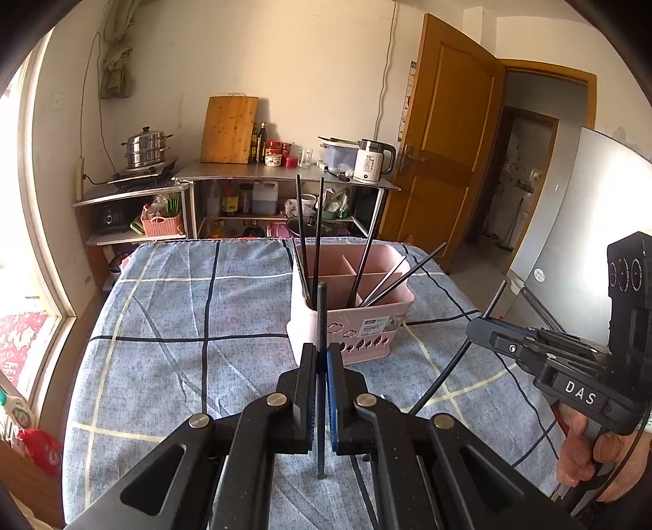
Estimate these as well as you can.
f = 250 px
> Are the camera and the blue checked tablecloth located at (171, 310) less than 6 inches apart?
No
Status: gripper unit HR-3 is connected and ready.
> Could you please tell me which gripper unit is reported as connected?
HR-3
> Now determine: the shelf located at (285, 175) or the point at (345, 133), which is farther from the camera?
The point at (345, 133)
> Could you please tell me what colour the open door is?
The open door is brown.
> Taking depth into account, what's the distance between the pink utensil basket located at (359, 322) and the shelf located at (285, 175) (inches)? Roughly is fine.
Approximately 43 inches
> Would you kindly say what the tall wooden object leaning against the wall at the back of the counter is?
A cutting board
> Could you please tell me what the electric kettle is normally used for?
Boiling water
> Can you tell how far the pink utensil basket located at (359, 322) is from the camera (inches)? Roughly is fine.
Approximately 12 inches
